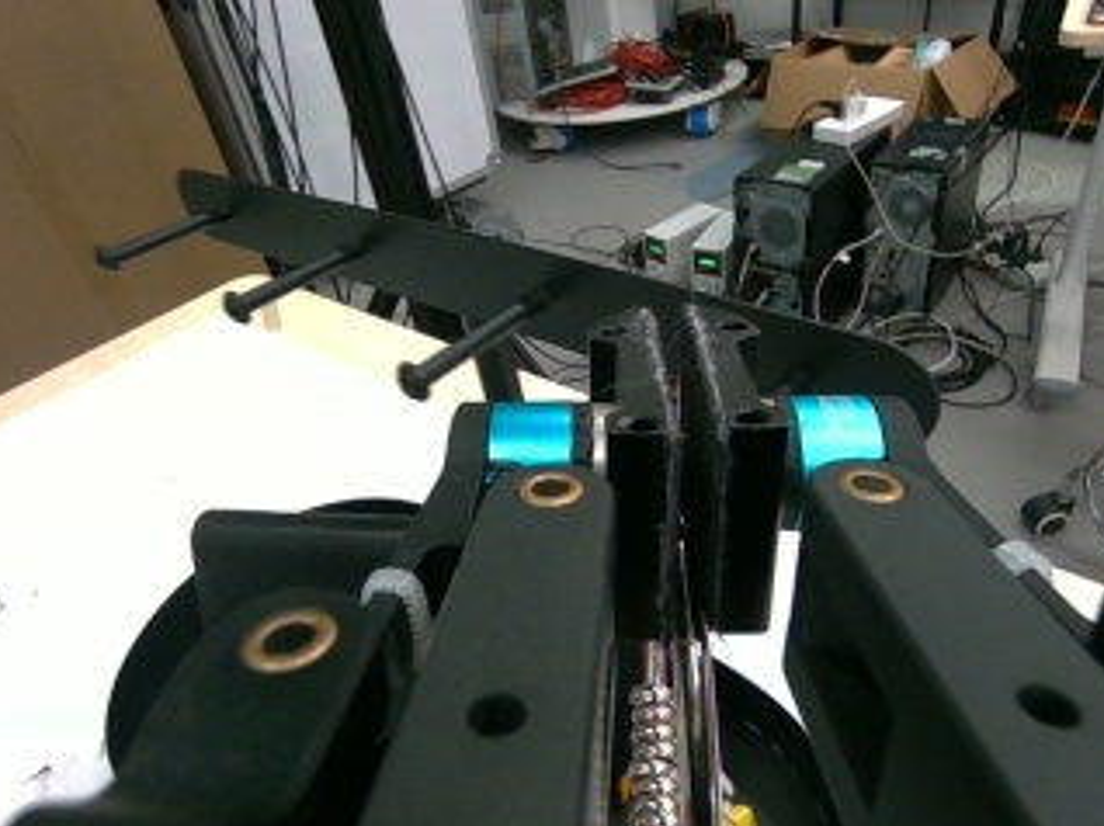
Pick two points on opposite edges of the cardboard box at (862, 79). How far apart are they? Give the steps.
Real size ≈ 69.8 cm
Opposite edges: (772, 79), (1012, 79)
Size in the image = 1012 − 772 = 240 px
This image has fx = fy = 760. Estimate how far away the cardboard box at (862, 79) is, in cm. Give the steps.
Depth = focal length × real size / size in the image = 760 × 69.8 / 240 = 221.0 cm
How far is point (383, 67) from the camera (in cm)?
123.9
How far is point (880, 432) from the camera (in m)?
0.092
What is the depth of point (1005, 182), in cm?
201.3
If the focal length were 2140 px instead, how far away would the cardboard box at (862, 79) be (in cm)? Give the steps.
Depth = focal length × real size / size in the image = 2140 × 69.8 / 240 = 622.4 cm
